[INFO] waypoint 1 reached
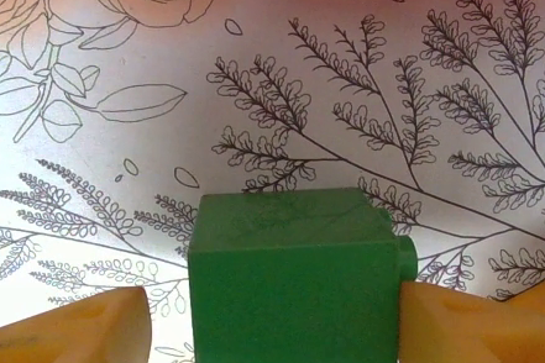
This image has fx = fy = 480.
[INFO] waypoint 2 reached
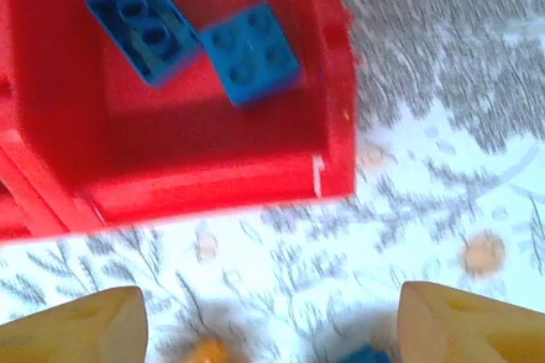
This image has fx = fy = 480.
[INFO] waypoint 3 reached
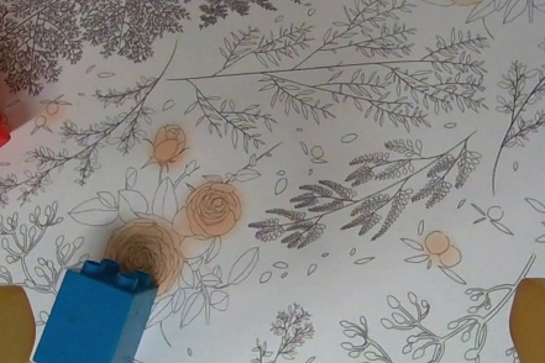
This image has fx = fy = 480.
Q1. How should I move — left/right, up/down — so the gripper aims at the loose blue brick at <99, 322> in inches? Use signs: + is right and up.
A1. [-2.7, -3.3]

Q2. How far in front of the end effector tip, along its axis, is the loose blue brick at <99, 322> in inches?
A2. 2.9

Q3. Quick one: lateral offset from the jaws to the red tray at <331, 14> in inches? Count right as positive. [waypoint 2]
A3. 0.8

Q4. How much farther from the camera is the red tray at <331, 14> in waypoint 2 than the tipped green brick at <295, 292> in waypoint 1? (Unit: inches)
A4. 2.6

